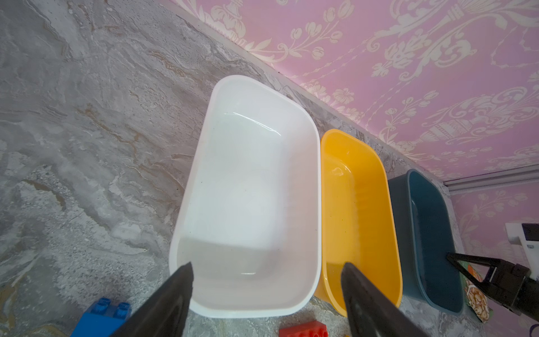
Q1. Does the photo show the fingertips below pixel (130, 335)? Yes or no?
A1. No.

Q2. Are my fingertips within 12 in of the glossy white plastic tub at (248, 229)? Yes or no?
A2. Yes.

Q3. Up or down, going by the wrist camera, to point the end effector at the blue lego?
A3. Down.

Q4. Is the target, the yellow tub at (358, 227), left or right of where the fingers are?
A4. Right.

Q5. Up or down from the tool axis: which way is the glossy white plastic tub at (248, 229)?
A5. Down.

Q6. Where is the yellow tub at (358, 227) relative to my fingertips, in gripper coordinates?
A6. 6.9 in to the right, 6.6 in down, 8.1 in forward.

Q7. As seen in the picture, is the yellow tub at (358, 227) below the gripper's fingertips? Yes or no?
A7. No.

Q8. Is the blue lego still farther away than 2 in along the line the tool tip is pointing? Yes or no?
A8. No.

